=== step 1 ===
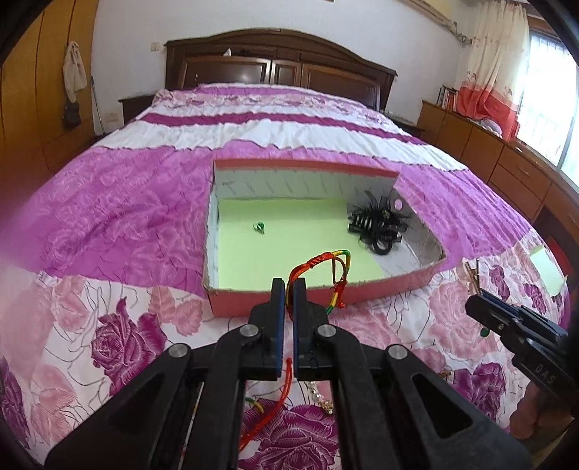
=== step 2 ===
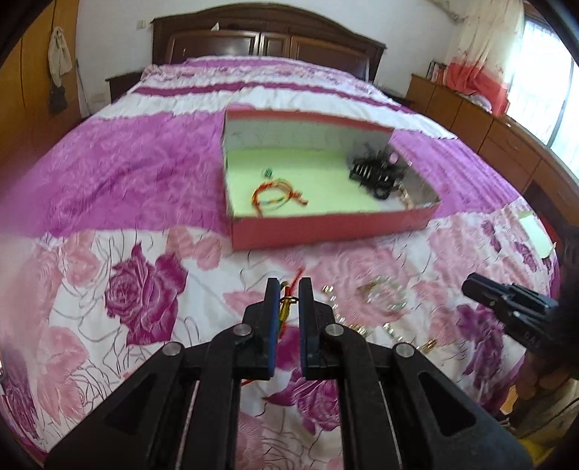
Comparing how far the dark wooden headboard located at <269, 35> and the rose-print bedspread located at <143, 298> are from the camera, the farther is the dark wooden headboard.
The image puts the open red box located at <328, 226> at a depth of 0.215 m.
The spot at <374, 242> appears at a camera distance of 0.255 m.
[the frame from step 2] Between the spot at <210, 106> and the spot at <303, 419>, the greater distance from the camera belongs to the spot at <210, 106>.
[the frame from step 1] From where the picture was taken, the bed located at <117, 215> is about 0.261 m away.
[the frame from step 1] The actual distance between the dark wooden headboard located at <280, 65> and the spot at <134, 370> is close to 1.992 m.
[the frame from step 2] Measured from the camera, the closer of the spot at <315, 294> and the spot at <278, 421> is the spot at <278, 421>.
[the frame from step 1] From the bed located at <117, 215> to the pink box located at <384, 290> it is 0.362 m.
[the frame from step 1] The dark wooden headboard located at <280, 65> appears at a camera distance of 1.459 m.
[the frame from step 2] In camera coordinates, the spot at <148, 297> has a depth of 0.160 m.
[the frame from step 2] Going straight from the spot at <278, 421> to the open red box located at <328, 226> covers 0.175 m.
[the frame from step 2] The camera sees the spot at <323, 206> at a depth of 0.282 m.
